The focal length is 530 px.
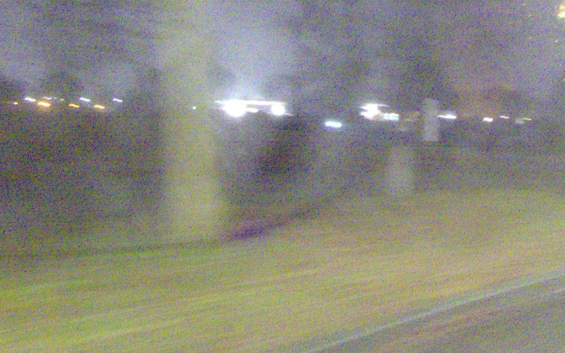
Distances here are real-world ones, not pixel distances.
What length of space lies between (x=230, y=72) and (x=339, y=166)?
8628 mm

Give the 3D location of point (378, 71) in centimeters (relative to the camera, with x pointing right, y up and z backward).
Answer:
(355, 372, -1896)

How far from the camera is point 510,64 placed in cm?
1590

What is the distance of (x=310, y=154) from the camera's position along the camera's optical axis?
1607cm

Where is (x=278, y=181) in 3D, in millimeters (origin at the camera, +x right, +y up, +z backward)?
(-61, -101, -10913)

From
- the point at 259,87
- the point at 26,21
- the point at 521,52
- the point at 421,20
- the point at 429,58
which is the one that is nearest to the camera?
the point at 26,21

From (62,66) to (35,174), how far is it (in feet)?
11.1

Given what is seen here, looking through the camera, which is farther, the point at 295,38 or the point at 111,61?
the point at 295,38

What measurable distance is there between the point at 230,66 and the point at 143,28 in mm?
9273

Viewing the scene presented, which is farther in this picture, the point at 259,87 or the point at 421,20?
the point at 259,87

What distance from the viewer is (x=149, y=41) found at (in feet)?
40.0

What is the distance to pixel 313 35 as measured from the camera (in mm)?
37240

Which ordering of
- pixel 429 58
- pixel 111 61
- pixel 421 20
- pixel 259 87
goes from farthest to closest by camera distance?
pixel 259 87 > pixel 429 58 > pixel 421 20 > pixel 111 61

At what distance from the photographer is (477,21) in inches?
639

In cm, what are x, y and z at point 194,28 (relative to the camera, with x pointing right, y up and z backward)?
(-90, 146, -539)

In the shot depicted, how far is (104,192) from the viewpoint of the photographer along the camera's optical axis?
9.09 meters

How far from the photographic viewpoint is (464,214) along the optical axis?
8.12 metres

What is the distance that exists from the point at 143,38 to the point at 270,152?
16.7 ft

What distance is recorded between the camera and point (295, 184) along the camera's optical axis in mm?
10638

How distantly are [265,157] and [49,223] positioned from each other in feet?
29.0

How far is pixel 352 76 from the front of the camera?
41.6 m

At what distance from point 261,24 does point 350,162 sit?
23.1 feet

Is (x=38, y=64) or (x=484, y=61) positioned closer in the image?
(x=38, y=64)
